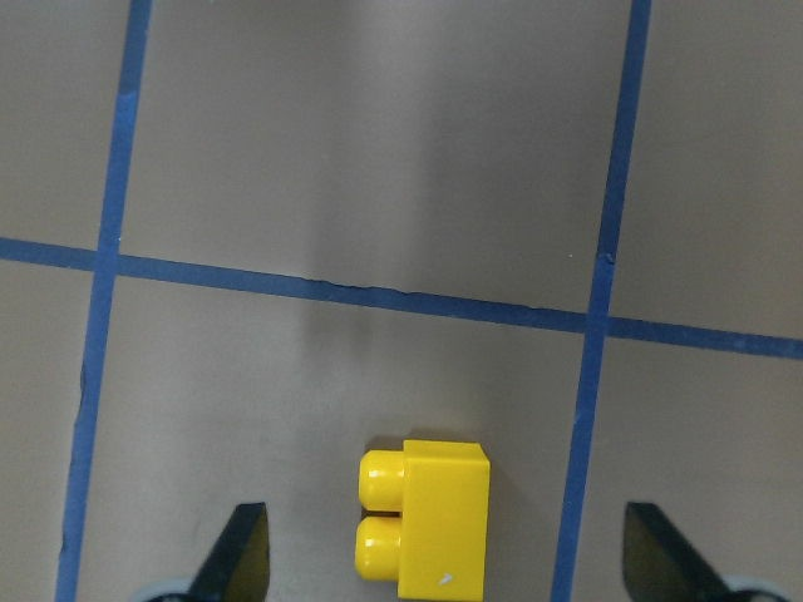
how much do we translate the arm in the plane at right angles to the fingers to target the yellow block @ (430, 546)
0 in left, 2 in down
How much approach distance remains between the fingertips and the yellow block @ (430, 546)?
3 in
